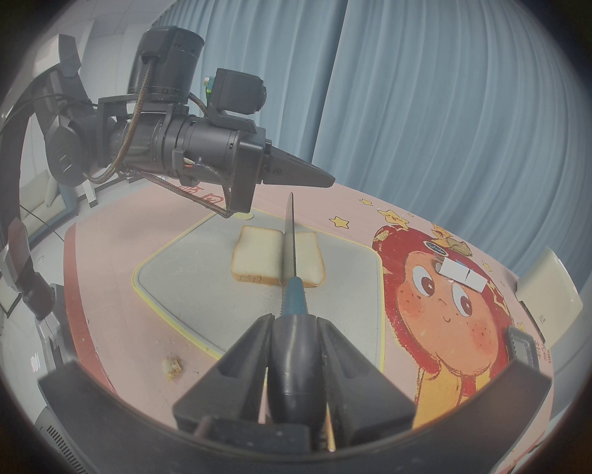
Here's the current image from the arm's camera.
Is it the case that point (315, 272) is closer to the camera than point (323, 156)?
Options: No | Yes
Yes
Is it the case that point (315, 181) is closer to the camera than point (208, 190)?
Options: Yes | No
Yes
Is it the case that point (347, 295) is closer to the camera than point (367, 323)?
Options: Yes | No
No
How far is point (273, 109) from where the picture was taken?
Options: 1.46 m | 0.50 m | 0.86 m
0.86 m
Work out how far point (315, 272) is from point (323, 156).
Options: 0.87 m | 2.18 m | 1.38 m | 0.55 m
0.87 m
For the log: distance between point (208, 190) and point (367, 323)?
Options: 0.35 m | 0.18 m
0.35 m
